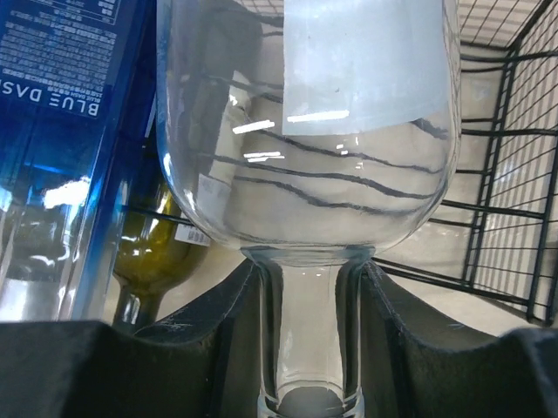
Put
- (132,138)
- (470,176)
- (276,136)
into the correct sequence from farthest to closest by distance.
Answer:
(470,176)
(132,138)
(276,136)

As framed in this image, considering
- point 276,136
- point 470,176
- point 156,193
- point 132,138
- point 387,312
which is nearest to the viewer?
point 387,312

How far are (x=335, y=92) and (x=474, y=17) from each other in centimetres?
26.6

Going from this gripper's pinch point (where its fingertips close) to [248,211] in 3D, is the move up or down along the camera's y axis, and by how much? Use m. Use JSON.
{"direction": "up", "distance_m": 0.027}

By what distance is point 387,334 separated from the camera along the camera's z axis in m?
0.09

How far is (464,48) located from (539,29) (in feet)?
0.19

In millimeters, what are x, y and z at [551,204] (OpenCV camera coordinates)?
(129, -2, 167)

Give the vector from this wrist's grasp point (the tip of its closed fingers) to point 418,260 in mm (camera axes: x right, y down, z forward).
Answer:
(100, 13, 147)

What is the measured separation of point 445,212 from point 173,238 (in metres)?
0.21

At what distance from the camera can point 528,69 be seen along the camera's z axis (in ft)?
0.94

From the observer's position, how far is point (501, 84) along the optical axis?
0.29 m

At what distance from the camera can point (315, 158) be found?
0.12 metres

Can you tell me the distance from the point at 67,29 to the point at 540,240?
232 mm

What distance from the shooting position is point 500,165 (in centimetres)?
28.6

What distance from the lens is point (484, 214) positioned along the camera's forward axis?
28.5cm

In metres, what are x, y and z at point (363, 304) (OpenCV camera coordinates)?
(0.026, 0.029, 0.114)

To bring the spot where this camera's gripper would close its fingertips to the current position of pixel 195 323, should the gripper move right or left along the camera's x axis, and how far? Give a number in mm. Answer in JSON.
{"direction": "left", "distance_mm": 30}

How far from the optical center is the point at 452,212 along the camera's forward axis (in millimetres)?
291

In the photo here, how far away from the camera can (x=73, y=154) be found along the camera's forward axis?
0.562 feet

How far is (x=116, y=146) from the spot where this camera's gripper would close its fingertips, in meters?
0.11

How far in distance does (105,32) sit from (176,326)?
14.8cm

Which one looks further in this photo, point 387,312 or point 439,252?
point 439,252

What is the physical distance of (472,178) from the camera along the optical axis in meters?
0.29

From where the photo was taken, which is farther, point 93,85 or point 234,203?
point 93,85

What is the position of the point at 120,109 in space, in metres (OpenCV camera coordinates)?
(-0.071, -0.045, 0.177)

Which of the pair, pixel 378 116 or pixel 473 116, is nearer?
pixel 378 116

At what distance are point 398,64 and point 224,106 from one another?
0.183 ft
